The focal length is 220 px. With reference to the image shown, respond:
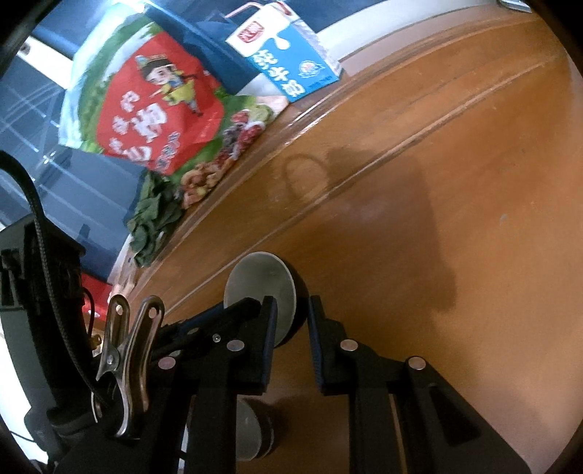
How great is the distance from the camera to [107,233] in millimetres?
525

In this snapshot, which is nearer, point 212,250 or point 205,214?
point 205,214

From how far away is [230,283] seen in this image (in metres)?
0.15

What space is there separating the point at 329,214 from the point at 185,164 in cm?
16.0

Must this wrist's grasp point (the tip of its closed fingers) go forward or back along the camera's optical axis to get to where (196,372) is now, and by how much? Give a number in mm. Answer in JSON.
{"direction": "back", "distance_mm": 65}

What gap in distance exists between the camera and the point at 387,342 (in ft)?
0.47

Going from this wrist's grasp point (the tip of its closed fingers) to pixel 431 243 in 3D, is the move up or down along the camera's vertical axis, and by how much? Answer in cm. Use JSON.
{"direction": "up", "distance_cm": 3.7}

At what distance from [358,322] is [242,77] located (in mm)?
424

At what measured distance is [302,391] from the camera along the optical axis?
164mm

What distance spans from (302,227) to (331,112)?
0.432 feet

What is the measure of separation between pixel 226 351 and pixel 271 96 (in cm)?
25.2

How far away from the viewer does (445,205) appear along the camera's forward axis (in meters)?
0.15

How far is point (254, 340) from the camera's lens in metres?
0.08

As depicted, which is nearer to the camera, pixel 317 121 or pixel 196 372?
pixel 196 372

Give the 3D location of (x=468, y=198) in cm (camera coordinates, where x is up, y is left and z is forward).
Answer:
(3.8, -14.6, 14.1)

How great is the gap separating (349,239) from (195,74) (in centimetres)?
23.4

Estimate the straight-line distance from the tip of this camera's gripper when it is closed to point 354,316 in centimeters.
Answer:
6.7

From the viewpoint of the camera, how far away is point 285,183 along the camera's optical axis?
0.23m

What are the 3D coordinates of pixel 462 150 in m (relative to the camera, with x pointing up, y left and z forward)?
(0.091, -0.166, 0.157)

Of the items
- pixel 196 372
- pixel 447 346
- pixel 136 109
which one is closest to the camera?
pixel 196 372

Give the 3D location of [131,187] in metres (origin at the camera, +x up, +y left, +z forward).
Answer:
(0.142, 0.404, 0.447)

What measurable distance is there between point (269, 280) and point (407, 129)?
206 millimetres

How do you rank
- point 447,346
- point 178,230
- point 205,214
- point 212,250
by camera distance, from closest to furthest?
point 447,346 < point 205,214 < point 178,230 < point 212,250

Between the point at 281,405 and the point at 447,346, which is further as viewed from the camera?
the point at 281,405

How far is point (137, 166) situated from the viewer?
16.19 inches

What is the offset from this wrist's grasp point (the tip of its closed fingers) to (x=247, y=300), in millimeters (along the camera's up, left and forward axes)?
(3, 28, 0)

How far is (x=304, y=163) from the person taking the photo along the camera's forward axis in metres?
0.22
